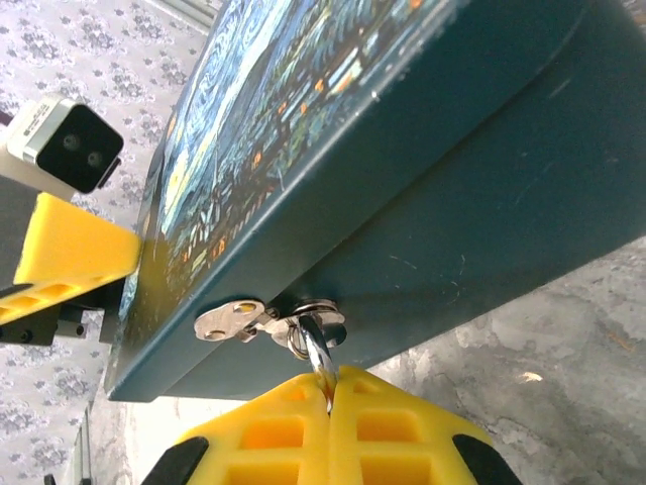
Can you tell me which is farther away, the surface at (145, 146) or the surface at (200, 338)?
the surface at (145, 146)
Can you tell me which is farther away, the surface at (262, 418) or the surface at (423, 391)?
the surface at (423, 391)
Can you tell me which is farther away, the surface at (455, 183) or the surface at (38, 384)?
the surface at (38, 384)
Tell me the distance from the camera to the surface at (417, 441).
approx. 66 millimetres
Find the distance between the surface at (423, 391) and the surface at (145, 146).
approx. 725 millimetres
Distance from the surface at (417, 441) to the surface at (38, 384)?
approx. 776 millimetres
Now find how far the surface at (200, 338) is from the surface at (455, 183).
approx. 69 millimetres
